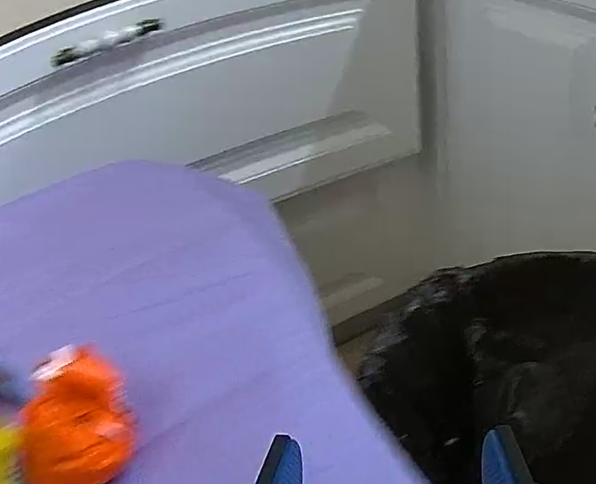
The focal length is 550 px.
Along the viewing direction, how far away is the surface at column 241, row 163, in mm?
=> 688 millimetres.
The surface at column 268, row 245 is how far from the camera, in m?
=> 0.293 metres.
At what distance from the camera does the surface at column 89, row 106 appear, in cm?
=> 56.3 centimetres.
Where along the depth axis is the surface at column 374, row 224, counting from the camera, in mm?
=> 888 millimetres.
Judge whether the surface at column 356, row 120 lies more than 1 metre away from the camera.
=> No.
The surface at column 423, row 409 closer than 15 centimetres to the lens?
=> No.
